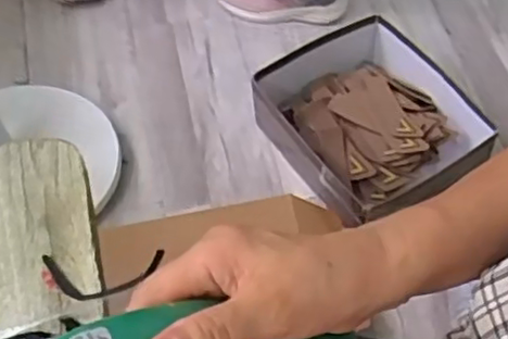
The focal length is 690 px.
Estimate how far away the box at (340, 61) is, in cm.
117.3
